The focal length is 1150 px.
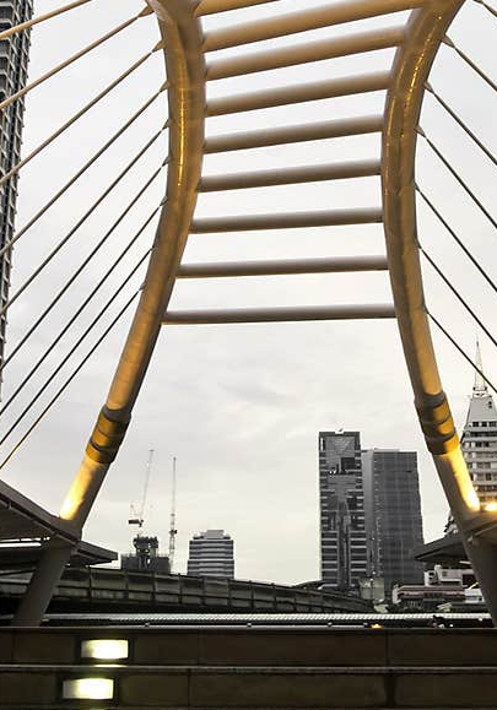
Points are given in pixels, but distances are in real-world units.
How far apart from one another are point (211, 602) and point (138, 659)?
2542 inches

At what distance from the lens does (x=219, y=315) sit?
3197 centimetres

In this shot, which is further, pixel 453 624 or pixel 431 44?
pixel 453 624

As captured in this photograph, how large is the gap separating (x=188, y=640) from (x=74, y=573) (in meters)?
61.5

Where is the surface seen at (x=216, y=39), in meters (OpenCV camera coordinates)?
(-0.59, -5.78, 20.52)

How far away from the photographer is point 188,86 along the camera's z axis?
22615mm

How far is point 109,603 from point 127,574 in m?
1.97

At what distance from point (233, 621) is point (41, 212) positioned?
95.8ft

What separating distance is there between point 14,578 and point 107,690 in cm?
6884

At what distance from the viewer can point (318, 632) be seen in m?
8.83

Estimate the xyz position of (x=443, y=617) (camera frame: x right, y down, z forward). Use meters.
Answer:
(7.41, 9.82, 44.79)

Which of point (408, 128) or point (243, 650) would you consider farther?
point (408, 128)

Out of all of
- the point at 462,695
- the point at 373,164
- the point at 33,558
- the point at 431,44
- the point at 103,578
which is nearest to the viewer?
the point at 462,695

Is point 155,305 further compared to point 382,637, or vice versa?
point 155,305

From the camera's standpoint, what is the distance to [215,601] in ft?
237

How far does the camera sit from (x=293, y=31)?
62.8ft

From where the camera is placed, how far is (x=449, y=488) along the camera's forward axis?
1428 inches

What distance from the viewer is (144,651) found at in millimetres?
9034

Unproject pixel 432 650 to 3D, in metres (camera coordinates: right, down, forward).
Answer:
(1.38, 2.18, 8.85)

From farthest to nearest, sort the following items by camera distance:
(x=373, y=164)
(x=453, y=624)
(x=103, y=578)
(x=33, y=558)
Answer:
1. (x=103, y=578)
2. (x=33, y=558)
3. (x=453, y=624)
4. (x=373, y=164)

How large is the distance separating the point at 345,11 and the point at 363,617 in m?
40.6

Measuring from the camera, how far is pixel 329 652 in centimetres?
879

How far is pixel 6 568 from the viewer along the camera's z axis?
63096 mm
